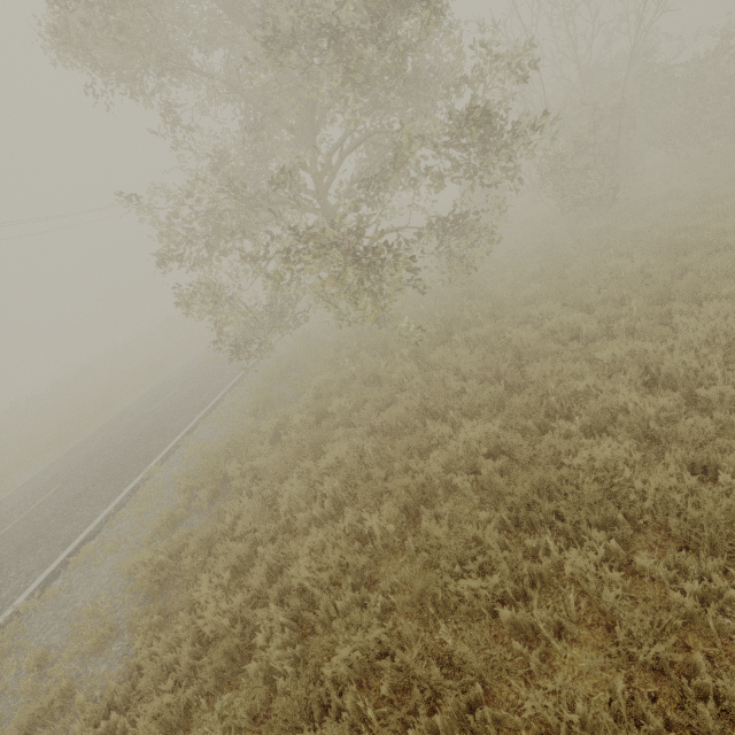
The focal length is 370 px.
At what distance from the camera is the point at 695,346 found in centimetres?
569

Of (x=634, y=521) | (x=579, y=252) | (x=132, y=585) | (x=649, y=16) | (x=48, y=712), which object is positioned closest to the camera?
(x=634, y=521)

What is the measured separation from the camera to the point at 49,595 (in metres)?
6.69

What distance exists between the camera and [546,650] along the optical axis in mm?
3467

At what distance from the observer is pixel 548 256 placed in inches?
516

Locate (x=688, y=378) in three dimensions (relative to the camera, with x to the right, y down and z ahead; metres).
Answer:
(4.76, 0.16, 5.45)

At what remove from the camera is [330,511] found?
5992mm

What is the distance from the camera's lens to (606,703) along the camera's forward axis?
9.87 feet

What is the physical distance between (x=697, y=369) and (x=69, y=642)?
10.4m

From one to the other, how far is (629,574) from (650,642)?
2.65 ft

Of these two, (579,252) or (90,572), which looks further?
(579,252)

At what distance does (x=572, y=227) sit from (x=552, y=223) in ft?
11.0

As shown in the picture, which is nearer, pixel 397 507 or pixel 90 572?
pixel 397 507

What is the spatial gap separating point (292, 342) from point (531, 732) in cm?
1491

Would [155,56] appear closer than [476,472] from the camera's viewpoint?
No

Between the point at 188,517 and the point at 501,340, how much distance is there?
7.62m

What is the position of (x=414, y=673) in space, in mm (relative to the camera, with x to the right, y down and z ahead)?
(427, 2807, 3371)

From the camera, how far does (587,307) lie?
344 inches

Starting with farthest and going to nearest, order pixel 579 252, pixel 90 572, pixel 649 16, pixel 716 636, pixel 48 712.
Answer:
pixel 649 16
pixel 579 252
pixel 90 572
pixel 48 712
pixel 716 636

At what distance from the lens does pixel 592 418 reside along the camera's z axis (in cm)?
549

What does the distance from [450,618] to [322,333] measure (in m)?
11.8

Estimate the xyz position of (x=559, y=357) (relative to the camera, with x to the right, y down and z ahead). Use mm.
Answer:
(3817, -194, 7293)
